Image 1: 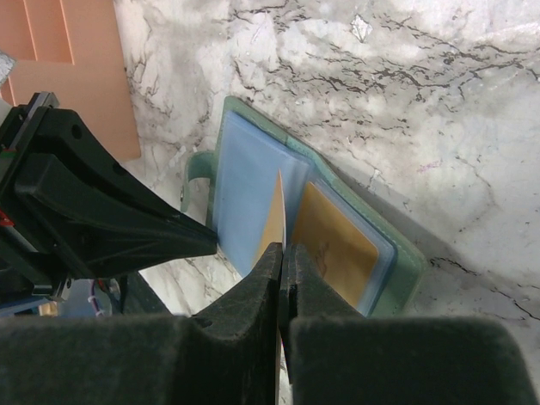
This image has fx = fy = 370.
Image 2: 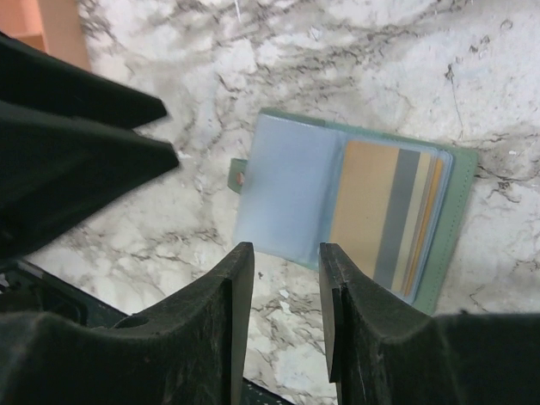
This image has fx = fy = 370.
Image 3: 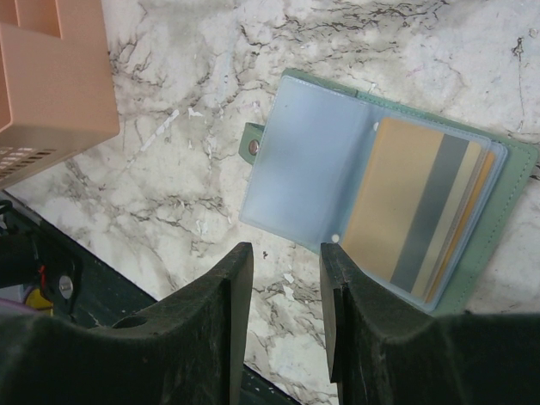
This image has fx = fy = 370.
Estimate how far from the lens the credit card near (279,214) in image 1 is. 192mm
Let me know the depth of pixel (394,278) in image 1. 140mm
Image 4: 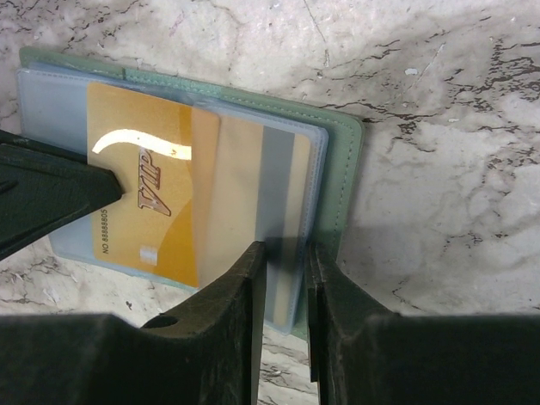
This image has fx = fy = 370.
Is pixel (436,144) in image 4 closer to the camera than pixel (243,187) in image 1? yes
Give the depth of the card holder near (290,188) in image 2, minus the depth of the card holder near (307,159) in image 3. 41mm
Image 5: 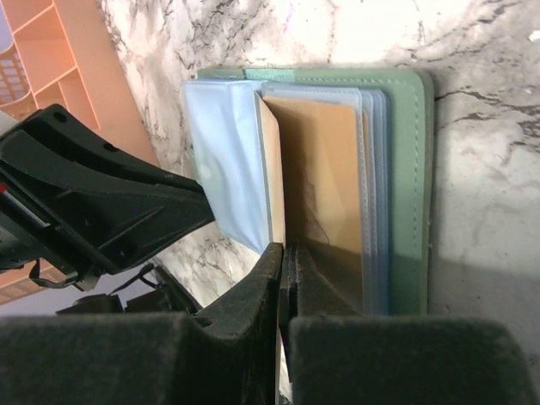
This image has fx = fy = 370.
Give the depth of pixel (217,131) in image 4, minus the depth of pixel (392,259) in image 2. -79mm
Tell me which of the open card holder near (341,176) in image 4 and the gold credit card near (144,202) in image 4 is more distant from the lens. the gold credit card
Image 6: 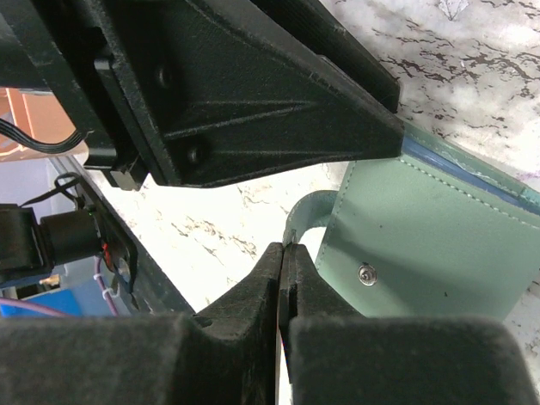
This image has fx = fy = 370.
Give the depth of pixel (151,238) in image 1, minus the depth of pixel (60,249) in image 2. -250mm
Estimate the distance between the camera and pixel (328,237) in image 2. 247mm
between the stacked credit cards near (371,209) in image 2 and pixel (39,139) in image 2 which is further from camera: the stacked credit cards near (371,209) in image 2
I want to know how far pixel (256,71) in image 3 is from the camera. 267mm
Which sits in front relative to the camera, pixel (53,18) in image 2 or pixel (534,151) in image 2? pixel (534,151) in image 2
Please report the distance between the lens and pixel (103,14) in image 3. 382mm
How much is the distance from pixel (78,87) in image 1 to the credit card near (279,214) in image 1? 238mm
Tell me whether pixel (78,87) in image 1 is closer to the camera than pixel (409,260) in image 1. no
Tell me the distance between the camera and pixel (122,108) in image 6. 112mm
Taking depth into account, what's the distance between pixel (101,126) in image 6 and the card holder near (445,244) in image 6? 115mm
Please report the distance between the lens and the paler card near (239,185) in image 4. 148mm
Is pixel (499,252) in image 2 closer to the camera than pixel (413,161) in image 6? no
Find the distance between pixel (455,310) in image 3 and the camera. 191mm
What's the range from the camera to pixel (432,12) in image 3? 190mm
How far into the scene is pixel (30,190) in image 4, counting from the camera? 154mm
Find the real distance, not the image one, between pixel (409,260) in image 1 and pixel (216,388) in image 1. 112mm
